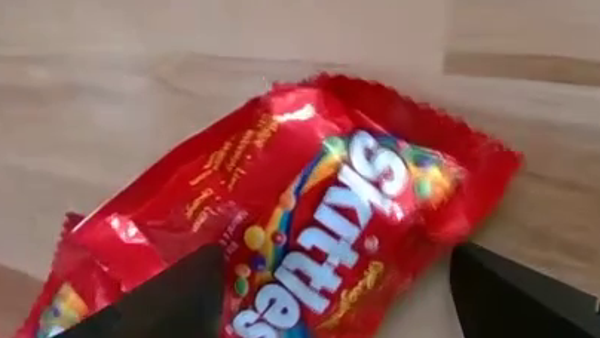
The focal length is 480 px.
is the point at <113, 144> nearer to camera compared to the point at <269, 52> no
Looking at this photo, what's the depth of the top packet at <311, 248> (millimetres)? 102
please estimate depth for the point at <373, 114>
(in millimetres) 108
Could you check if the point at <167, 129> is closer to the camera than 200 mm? yes
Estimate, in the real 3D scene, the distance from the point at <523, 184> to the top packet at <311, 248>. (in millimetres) 47
